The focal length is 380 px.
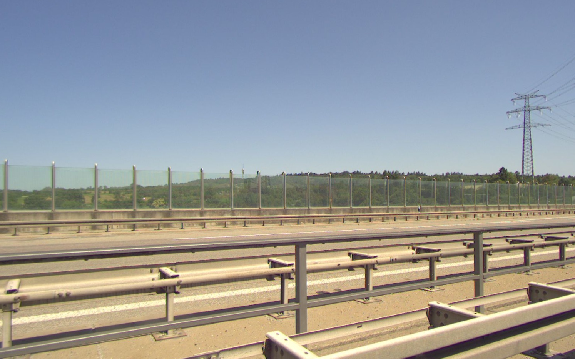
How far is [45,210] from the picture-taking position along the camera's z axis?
766 inches

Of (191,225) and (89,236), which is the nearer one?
(89,236)

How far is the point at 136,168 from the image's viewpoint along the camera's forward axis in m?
21.8

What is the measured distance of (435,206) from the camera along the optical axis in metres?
34.9

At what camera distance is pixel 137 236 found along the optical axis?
16.2 meters

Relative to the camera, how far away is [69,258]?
32.1ft

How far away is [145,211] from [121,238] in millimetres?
6707

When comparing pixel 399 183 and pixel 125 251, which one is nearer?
pixel 125 251

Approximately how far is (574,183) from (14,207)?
59261 millimetres

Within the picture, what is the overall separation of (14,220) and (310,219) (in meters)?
17.1

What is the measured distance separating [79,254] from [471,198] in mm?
36682

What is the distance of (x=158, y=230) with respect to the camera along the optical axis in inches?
800

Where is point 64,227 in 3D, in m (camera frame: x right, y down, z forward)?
(-11.71, 2.42, 19.78)

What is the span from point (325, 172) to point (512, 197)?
26.5 m

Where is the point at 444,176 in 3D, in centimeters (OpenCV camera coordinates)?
(1499, -30, 3627)

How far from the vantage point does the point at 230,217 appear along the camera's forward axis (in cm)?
2330

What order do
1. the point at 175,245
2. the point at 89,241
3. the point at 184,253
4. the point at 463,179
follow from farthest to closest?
the point at 463,179 → the point at 89,241 → the point at 175,245 → the point at 184,253

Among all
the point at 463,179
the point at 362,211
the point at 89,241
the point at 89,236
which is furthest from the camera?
the point at 463,179

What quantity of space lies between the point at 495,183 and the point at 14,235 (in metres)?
41.4

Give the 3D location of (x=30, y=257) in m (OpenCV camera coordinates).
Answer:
(-6.73, 1.96, 9.86)

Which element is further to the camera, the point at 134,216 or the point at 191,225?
the point at 191,225

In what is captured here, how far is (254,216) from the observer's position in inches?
949

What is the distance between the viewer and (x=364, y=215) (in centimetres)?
3045
